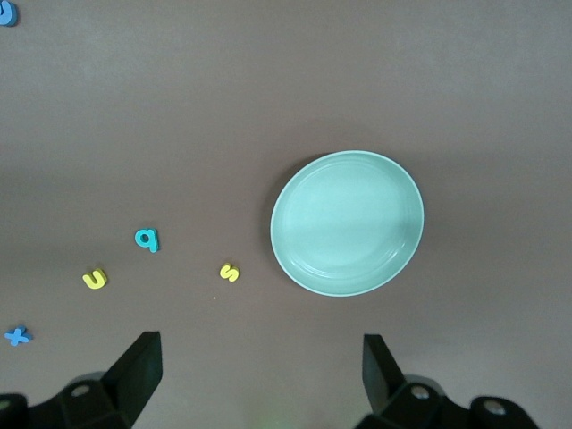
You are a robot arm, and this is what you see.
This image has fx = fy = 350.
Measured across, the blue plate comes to twenty centimetres.
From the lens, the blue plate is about forty-six centimetres away.
